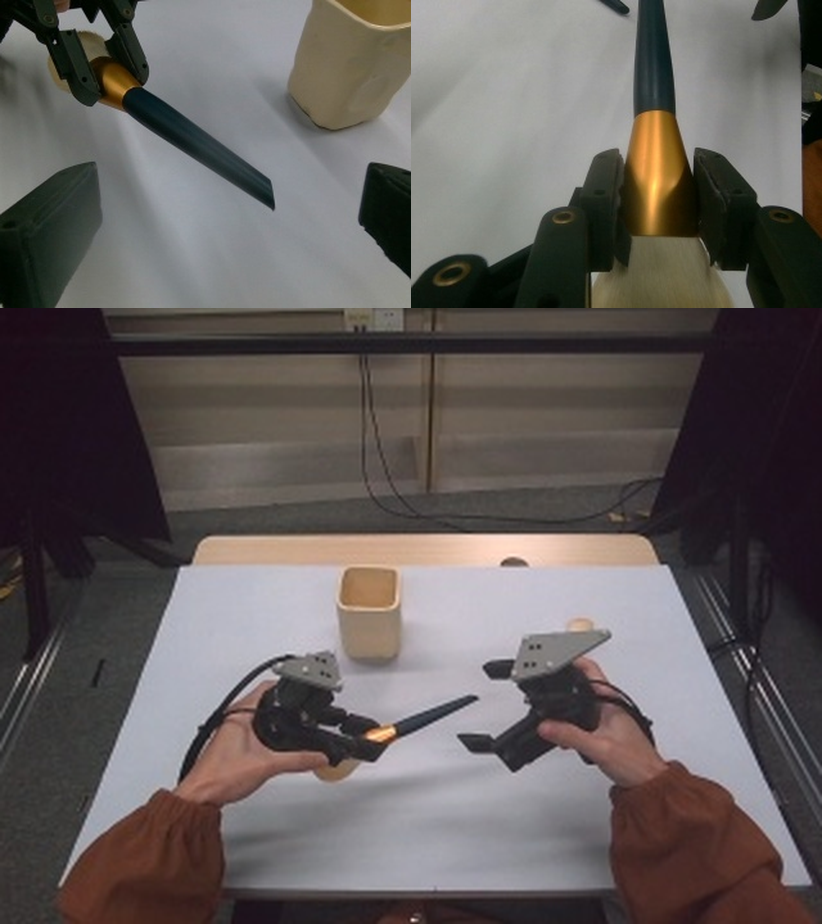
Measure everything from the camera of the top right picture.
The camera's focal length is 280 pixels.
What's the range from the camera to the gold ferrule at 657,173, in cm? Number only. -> 8
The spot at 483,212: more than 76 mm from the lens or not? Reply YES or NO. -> YES.
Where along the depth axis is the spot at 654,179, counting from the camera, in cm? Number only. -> 8
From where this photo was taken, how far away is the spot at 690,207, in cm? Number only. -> 8
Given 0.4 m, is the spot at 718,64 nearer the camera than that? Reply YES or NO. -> YES.
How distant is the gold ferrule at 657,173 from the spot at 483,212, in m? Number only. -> 0.14
